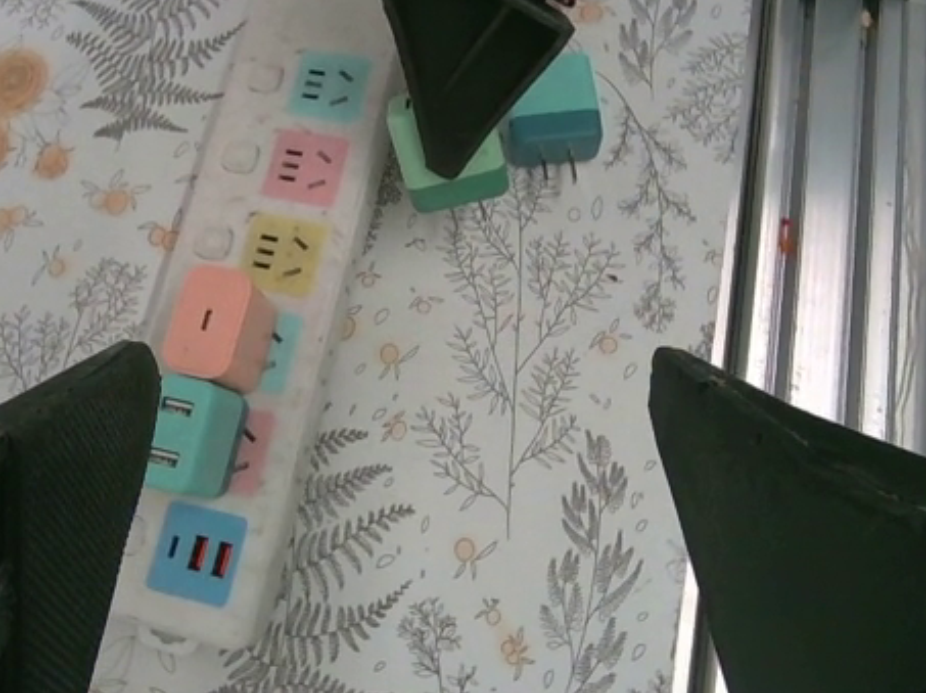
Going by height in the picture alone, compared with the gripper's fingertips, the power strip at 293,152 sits higher.
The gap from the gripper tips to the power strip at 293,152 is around 23 cm.
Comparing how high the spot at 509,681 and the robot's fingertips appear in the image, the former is lower.
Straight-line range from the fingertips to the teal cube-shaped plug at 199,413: 16 cm.
